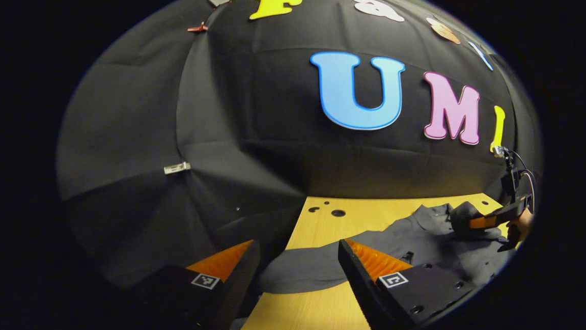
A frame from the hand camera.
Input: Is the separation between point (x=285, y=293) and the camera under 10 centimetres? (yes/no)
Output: No.
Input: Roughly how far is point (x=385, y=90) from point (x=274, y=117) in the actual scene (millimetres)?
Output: 394 millimetres.
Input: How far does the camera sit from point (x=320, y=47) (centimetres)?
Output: 40.4 centimetres.
